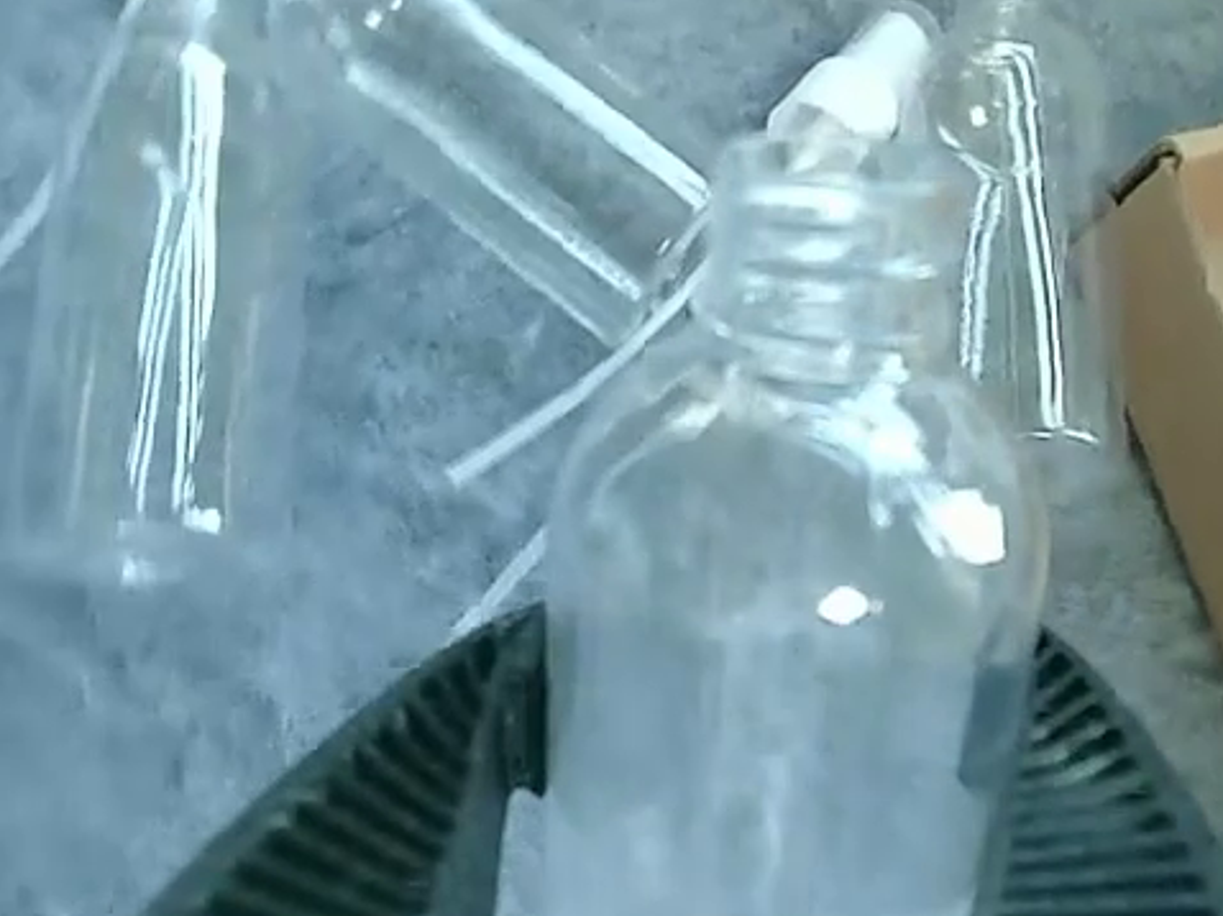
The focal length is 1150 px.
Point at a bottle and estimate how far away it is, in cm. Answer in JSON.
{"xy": [165, 339], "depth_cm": 21.7}
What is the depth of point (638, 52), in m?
0.26
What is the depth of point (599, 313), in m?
0.23
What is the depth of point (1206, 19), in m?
0.28
